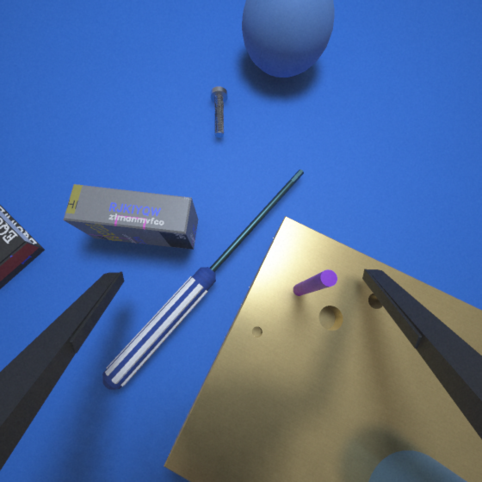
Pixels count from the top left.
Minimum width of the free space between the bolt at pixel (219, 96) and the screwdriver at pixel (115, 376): 0.051 meters
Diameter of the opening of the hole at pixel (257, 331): 0.005 meters
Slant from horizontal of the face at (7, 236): 0°
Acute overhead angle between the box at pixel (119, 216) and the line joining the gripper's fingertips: 7°
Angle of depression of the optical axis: 74°
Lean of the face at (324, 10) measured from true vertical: 40°
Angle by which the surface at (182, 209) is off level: 0°
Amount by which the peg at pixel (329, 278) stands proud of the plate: 0.041 meters
